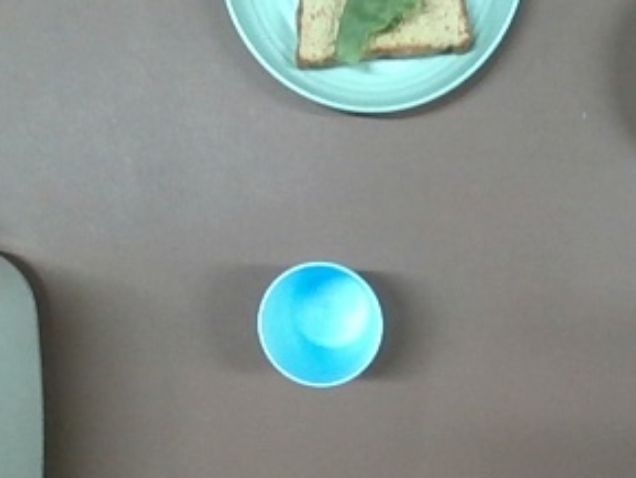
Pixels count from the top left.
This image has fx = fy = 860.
- the spot at <214, 53> depth from viewpoint (cm): 61
- measured depth of the spot at <251, 307> (cm): 61
- distance from camera to the spot at <287, 368> (cm): 54
- distance from camera to the spot at <276, 203> (cm): 61
- the spot at <586, 311> range from camera (cm): 59
